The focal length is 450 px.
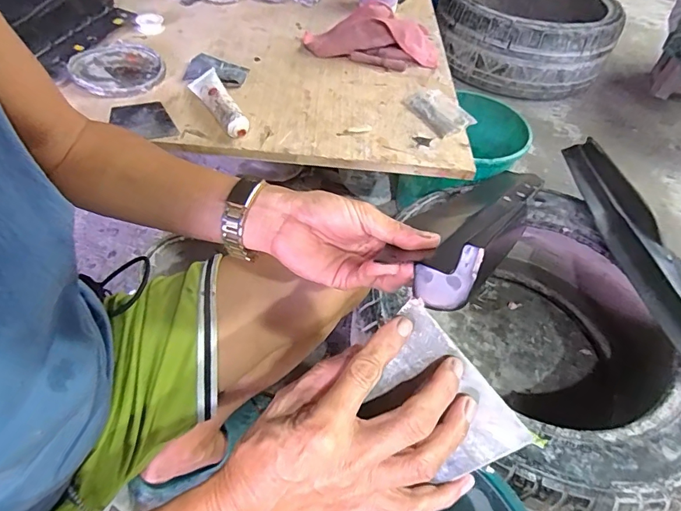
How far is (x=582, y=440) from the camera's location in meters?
0.60

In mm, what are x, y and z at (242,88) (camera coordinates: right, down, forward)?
(-171, -288, 767)

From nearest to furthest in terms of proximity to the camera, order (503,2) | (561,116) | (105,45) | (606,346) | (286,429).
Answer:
(286,429) → (105,45) → (606,346) → (561,116) → (503,2)

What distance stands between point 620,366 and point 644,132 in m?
0.92

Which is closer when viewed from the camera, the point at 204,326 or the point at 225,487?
the point at 225,487

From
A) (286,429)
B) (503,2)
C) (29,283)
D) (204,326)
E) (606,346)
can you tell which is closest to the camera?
(286,429)

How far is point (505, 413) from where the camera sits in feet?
0.88

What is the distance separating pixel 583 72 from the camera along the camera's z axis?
1.55 m

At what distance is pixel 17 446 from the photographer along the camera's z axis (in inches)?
13.34

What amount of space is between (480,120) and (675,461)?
0.79 m

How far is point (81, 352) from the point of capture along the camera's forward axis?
1.251 feet

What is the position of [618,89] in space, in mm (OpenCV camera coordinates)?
(1035, -618, 1703)

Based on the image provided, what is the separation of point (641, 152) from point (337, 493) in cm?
160.4

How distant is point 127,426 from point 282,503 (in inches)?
11.70

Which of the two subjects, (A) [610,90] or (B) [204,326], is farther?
(A) [610,90]

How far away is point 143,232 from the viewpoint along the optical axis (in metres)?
1.04

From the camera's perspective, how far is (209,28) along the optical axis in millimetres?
888

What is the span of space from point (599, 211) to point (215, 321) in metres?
0.75

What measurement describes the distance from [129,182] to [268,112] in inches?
16.27

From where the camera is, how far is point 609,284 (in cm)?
97.6

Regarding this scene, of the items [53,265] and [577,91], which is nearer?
[53,265]

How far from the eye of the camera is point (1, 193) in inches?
11.32

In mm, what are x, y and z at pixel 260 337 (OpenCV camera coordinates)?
(-95, 96, 520)
